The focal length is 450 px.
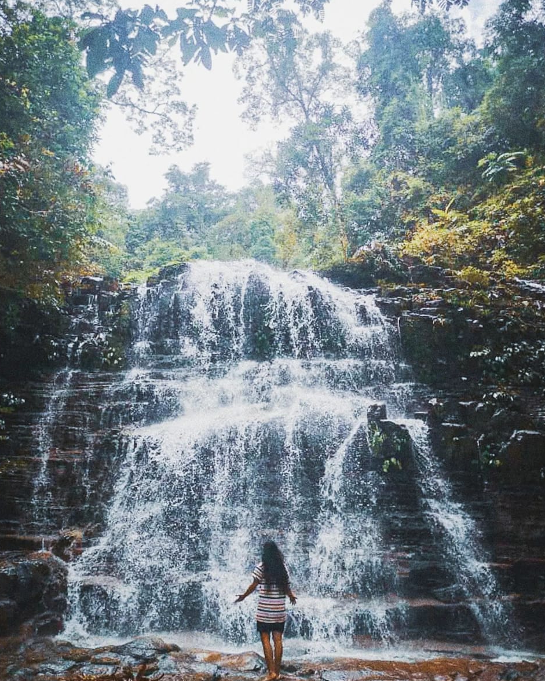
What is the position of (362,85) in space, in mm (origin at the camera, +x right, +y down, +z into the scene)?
(4700, -13235, 23435)

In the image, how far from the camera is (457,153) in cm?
1920

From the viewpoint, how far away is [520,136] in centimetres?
1758

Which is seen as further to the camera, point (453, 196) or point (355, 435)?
point (453, 196)

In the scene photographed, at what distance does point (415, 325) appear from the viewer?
38.8ft

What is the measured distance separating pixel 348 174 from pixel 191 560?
67.2ft

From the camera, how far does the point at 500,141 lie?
59.5ft

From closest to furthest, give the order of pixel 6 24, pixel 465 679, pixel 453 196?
pixel 465 679 < pixel 6 24 < pixel 453 196

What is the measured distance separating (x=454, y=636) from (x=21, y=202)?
38.5 ft

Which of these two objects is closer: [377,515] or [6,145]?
[377,515]

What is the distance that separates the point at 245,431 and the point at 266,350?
3.72m

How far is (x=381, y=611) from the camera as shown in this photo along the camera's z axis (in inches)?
275

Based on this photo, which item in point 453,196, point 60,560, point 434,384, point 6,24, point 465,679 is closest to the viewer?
point 465,679

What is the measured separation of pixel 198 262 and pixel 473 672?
45.2 feet

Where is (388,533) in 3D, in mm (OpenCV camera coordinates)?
(2064, 3433, 7983)

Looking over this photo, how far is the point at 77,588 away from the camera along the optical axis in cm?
735

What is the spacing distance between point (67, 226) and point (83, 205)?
1572 mm

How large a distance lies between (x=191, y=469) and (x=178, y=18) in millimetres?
7763

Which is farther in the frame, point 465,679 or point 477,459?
point 477,459

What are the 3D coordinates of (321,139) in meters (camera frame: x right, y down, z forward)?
(2.54, -10.37, 23.20)

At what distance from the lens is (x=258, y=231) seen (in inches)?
1113

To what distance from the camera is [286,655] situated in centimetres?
623

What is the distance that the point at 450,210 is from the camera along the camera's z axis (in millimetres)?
17861
